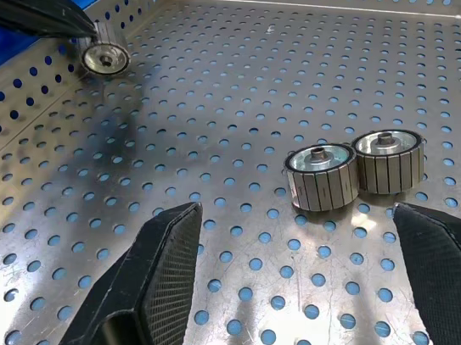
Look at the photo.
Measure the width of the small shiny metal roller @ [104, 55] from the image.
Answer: about 3.9 centimeters
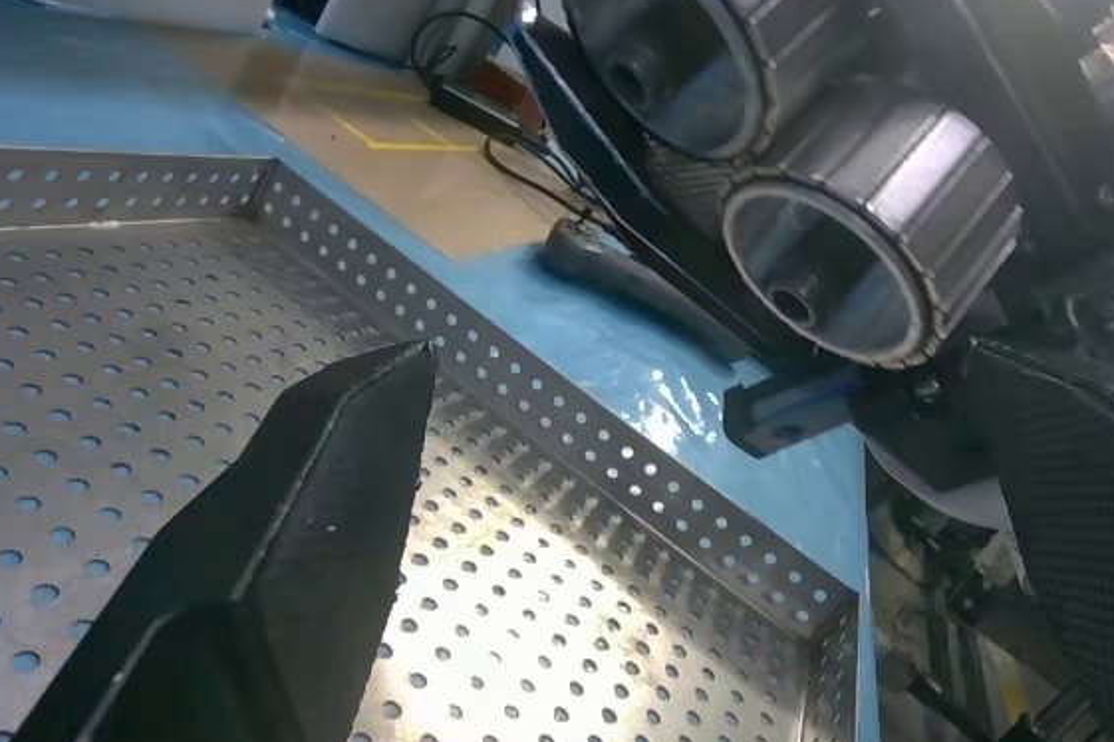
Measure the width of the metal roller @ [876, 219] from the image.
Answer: about 3.4 centimeters
